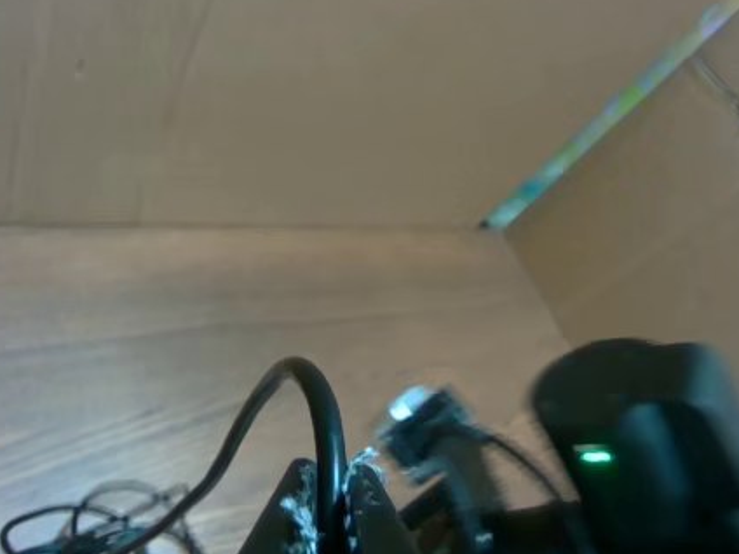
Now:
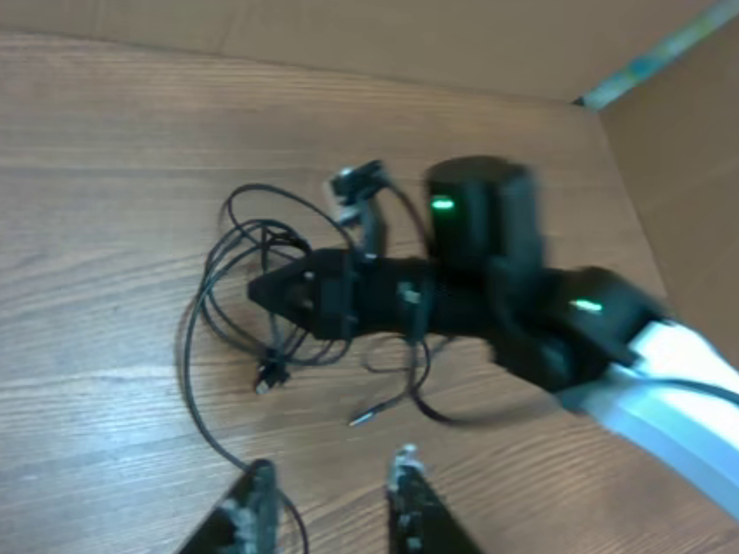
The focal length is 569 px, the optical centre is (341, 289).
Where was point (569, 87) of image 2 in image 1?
[469, 213]
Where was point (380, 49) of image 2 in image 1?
[290, 203]
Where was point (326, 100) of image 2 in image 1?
[244, 254]
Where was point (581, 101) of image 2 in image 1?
[485, 224]
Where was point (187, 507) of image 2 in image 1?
out of view
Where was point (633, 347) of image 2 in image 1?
moved
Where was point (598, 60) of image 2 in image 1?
[491, 188]
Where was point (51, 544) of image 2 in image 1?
out of view
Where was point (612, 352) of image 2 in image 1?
moved
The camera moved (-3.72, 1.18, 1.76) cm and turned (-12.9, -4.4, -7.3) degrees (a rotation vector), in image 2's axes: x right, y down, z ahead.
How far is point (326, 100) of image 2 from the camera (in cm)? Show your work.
Match in image 1: (244, 254)
Lens distortion: small
With the camera's turn undone = (244, 254) rotated by (12.9, 4.4, 7.3) degrees = (299, 113)
Shift in x = 299 − 326 = -27 px
Pixels from centre = 299 − 341 = -42 px
Depth = (focal length × move right − pixels from centre × move ahead) ÷ shift = (569 × (-3.72) − (-42) × 1.76) ÷ (-27) = (-2116.68 − (-73.92)) ÷ (-27) = -2042.76 ÷ (-27) = 75.7 cm
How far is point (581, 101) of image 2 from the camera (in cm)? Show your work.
Match in image 1: (485, 224)
Lens distortion: small
With the camera's turn undone = (485, 224) rotated by (12.9, 4.4, 7.3) degrees = (557, 109)
Shift in x = 557 − 581 = -24 px
Pixels from centre = 557 − 341 = 216 px
Depth = (focal length × move right − pixels from centre × move ahead) ÷ shift = (569 × (-3.72) − 216 × 1.76) ÷ (-24) = (-2116.68 − 380.16) ÷ (-24) = -2496.84 ÷ (-24) = 104.0 cm
